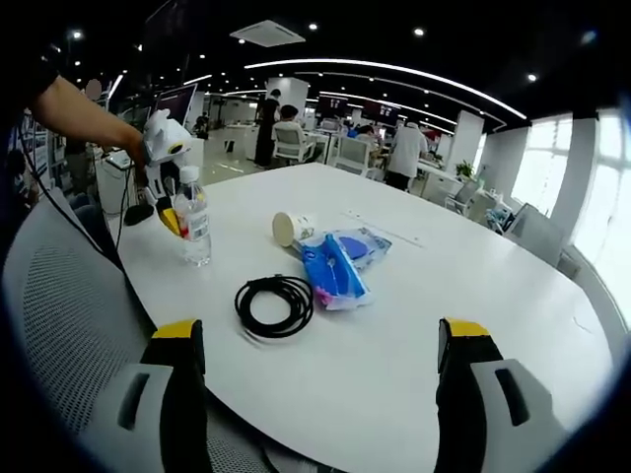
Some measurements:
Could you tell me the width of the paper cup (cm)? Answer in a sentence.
The physical width of the paper cup comes out to 5.6 cm.

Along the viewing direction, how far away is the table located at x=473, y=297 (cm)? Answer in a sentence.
Seen from the camera, the table lies at a depth of 38.1 cm.

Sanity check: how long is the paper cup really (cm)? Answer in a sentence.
From one end to the other, the paper cup is roughly 9.5 cm.

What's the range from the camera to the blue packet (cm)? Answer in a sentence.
Looking through the camera, the blue packet is about 35.3 cm away.

